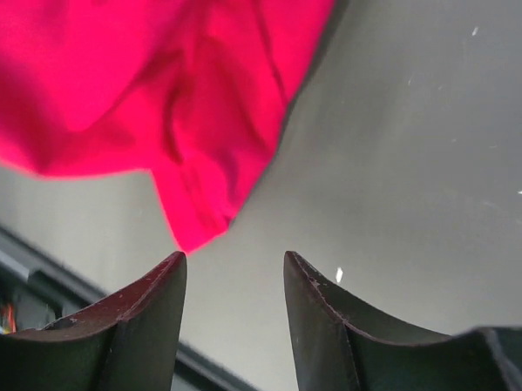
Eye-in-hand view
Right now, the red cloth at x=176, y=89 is 8.6 cm from the gripper tips.
